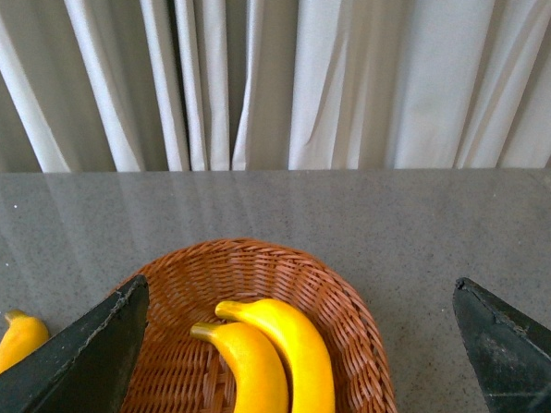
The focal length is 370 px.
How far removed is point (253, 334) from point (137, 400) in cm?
10.9

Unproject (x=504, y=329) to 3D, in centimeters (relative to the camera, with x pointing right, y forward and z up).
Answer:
(5.0, 8.1, -2.7)

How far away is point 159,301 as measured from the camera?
35.6 centimetres

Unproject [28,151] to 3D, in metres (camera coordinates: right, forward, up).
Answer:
(-0.457, 0.669, 0.101)

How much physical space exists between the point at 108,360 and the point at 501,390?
0.285 feet

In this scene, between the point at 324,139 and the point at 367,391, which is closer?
the point at 367,391

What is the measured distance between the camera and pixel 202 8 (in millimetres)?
511

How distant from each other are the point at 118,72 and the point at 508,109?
0.614m

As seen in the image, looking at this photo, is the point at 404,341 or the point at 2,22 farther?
the point at 2,22

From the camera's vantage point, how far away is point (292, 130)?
0.613 metres

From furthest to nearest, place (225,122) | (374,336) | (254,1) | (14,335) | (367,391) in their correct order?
(225,122), (254,1), (14,335), (374,336), (367,391)

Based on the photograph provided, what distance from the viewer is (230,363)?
0.982 ft

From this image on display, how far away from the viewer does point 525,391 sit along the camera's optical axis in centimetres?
7.6

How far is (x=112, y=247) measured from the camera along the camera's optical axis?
48.7 cm

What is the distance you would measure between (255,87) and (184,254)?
303 mm

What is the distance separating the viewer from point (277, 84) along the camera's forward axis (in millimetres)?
583

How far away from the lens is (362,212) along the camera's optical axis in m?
0.548

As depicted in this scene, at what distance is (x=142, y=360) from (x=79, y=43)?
469 mm

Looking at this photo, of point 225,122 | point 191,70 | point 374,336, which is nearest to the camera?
point 374,336

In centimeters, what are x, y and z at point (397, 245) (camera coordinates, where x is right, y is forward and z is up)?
(16.0, 48.3, -5.1)

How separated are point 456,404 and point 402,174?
0.414m

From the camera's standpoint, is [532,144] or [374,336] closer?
[374,336]

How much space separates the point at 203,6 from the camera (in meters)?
0.505
